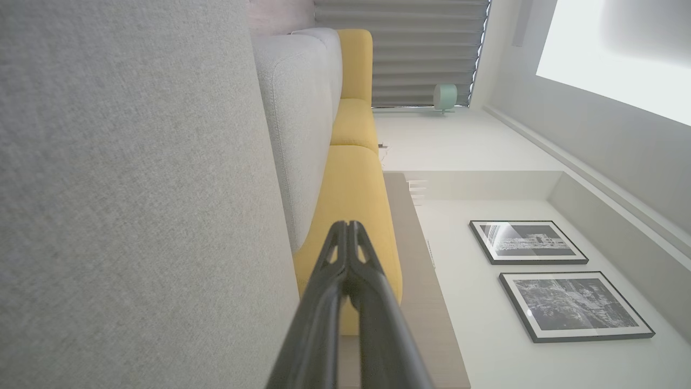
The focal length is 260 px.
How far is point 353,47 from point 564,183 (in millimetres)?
2252

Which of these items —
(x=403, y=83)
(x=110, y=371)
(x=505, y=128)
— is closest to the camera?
(x=110, y=371)

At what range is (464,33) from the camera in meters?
3.201

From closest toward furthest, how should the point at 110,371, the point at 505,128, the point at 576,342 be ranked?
the point at 110,371
the point at 576,342
the point at 505,128

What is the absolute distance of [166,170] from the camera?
0.575 ft

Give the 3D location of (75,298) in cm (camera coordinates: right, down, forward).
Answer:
(-12.9, 4.4, 11.9)

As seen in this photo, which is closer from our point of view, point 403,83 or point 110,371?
point 110,371

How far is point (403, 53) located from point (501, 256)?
2849 millimetres

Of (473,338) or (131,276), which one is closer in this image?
(131,276)

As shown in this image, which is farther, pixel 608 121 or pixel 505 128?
pixel 505 128

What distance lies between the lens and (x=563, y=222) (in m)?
1.969

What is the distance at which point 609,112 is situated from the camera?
1900 millimetres

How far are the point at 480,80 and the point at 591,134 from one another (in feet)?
5.959

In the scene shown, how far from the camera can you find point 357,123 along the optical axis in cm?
205.8

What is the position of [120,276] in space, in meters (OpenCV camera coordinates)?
(-0.125, 0.040, 0.143)

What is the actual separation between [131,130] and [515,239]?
6.880ft

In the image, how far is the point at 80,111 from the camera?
0.120m

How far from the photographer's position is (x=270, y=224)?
0.381m

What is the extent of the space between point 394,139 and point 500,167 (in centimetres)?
99.5

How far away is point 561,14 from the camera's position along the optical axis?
94.15 inches

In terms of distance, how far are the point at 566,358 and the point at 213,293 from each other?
62.15 inches

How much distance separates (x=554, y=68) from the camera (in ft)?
8.189

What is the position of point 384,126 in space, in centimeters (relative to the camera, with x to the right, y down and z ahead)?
(44.9, -90.1, 300.6)
